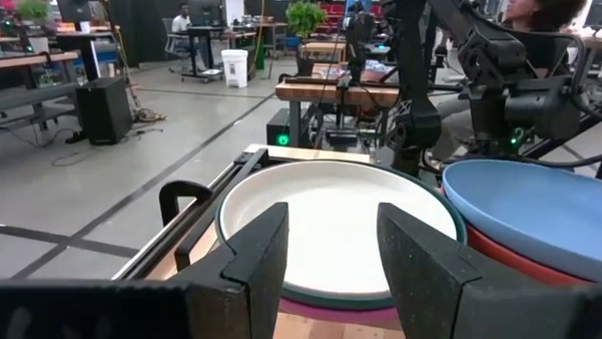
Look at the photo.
State whether the red plate at (547, 272) lies to the right or left of the white plate at (333, 192) as seen in the image. right
To land on the red plate at (547, 272), should the white plate at (333, 192) move up or down on screen? down
In camera depth, does carrying the red plate at (547, 272) to the white plate at (333, 192) take it farther from the lens or closer to the lens? farther
